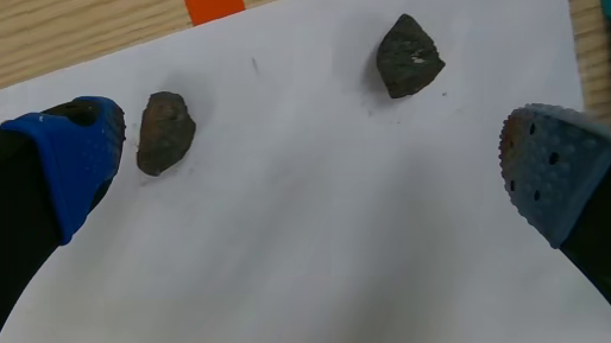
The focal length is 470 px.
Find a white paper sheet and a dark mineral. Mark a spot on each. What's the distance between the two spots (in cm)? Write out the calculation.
White paper sheet: pixel (335, 240), depth ≈ 18.9 cm
Dark mineral: pixel (410, 63), depth ≈ 15.7 cm
Offset across the image ≈ 7.1 cm
Depth offset = 18.9 − 15.7 = 3.2 cm
Distance = √(offset across the image² + depth offset²) = √(7.1² + 3.2²) = 7.8 cm
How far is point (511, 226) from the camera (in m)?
0.19
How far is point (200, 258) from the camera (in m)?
0.19
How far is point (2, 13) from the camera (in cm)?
16.4
